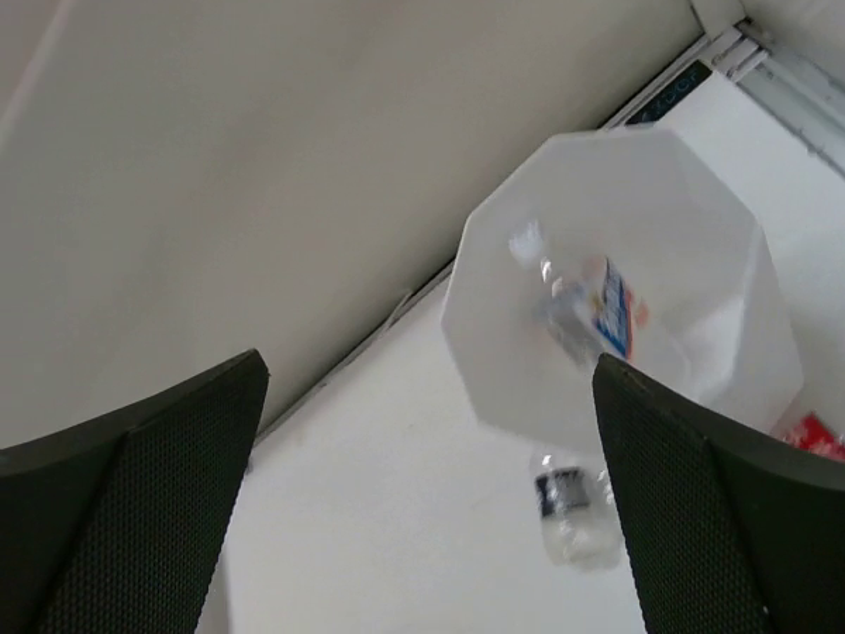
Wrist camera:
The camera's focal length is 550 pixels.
> What distance separates the bottle at <589, 310> from the camera in centimetres?
Roughly 42.4 centimeters
> To grab the bottle at <589, 310>, do I steer left or right?
Right
> To get my fingers lined up with the red label, which way and how far do I move sideways in centimetres?
Right 29.1 centimeters
> Teleop check — nudging the hand 30 centimeters forward, would it still be short of the red label? Reply YES or NO.
NO
